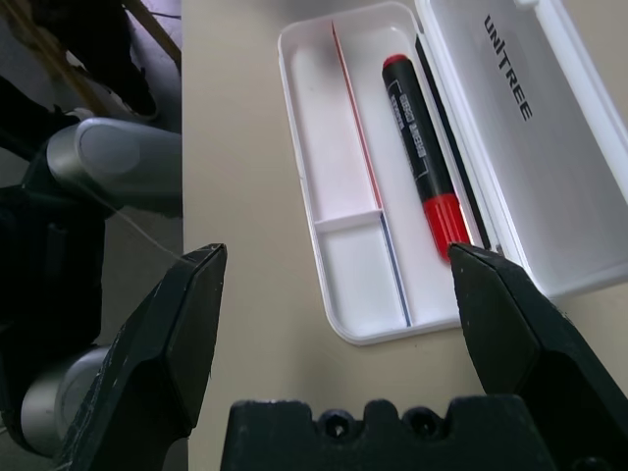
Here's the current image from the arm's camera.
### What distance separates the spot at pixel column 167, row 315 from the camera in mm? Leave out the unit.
83

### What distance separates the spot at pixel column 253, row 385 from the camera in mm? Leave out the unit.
187

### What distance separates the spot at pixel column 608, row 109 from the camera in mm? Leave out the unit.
107

